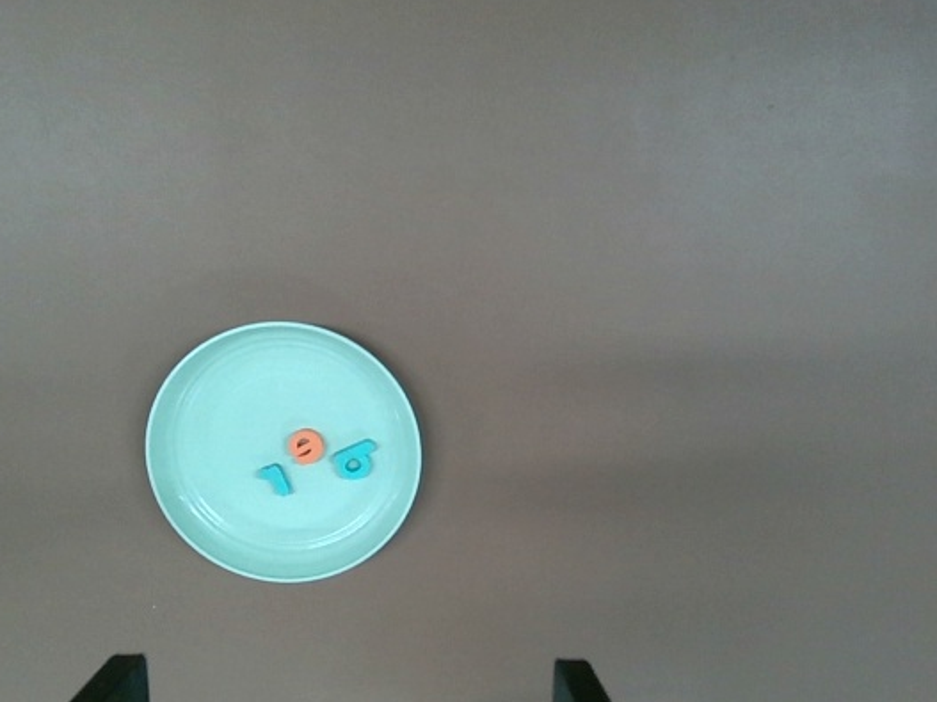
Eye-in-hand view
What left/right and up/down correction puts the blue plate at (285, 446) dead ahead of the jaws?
Left 74 mm, up 1 mm.
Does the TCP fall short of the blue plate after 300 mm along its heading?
Yes.
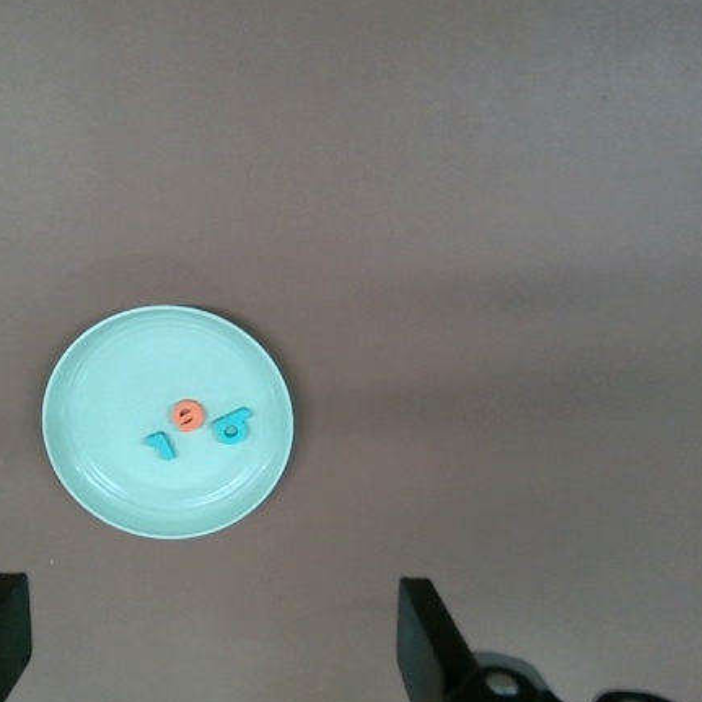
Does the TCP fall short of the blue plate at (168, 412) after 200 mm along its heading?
Yes.
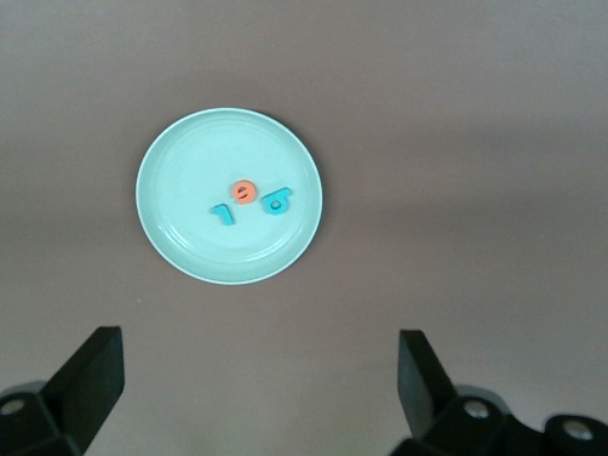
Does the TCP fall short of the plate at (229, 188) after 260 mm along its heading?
Yes.
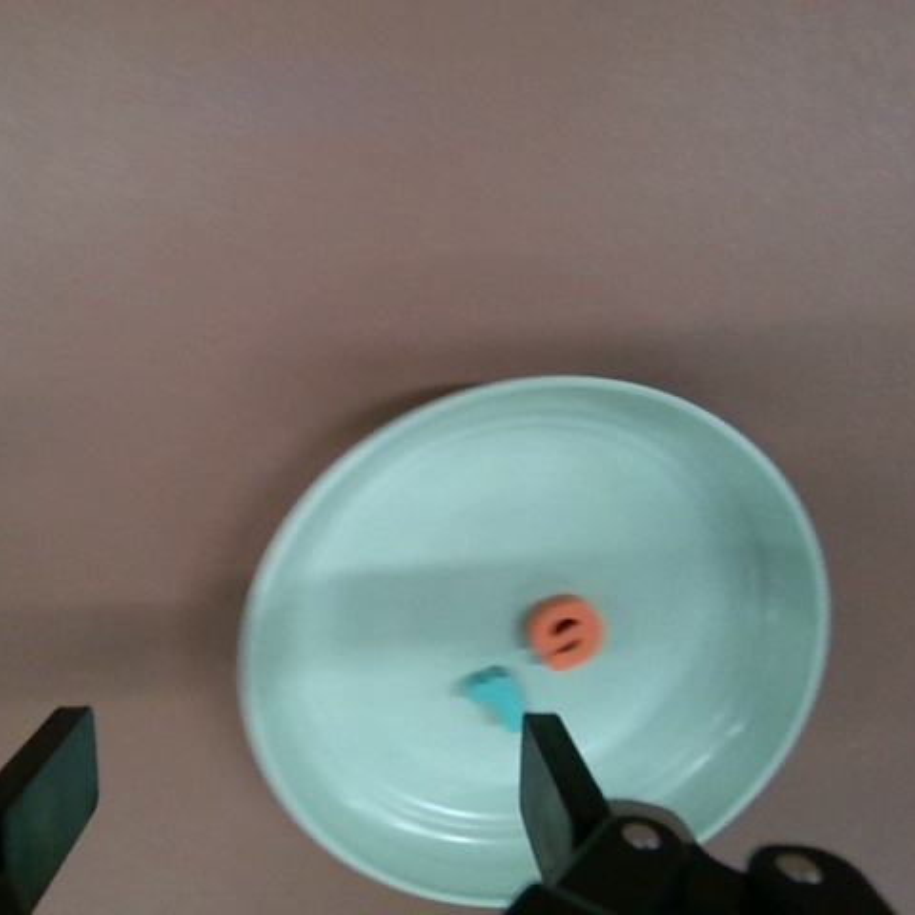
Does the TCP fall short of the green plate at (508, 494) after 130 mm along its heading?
No.
